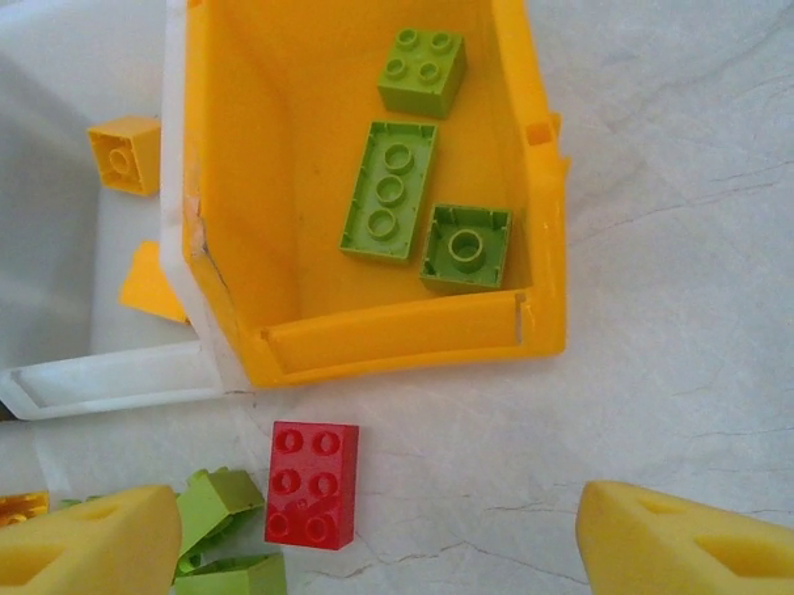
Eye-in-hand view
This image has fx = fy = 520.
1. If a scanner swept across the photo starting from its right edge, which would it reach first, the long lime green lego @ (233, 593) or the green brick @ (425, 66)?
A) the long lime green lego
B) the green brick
B
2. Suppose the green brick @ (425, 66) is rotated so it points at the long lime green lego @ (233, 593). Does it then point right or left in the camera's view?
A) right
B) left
B
